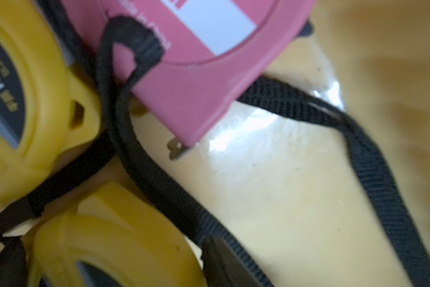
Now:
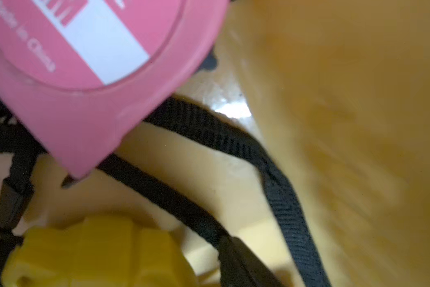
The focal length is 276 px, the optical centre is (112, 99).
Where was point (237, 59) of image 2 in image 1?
[322, 34]
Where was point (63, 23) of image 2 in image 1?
[177, 6]
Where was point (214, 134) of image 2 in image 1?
[299, 107]
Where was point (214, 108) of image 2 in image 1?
[296, 83]
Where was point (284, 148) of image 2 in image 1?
[371, 116]
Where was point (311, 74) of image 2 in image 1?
[401, 32]
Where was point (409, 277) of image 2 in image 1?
out of view
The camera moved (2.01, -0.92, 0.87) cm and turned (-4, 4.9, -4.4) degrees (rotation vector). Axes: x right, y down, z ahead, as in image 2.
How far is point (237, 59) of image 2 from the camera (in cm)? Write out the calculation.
In image 1: (322, 34)
Lens distortion: small
Without the rotation = (322, 34) rotated by (4, -4.9, 4.4) degrees = (295, 33)
Disparity in x = 295 - 237 = 58 px
Pixels from centre = 295 - 112 = 183 px
Depth = (focal length * move right - pixels from centre * move ahead) / disparity = (276 * 2.01 - 183 * 0.87) / 58 = (554.76 - 159.21) / 58 = 395.55 / 58 = 6.8 cm
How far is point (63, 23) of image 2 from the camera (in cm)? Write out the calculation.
In image 1: (177, 6)
Lens distortion: small, but non-square pixels can throw off triangulation
Depth ≈ 5.2 cm
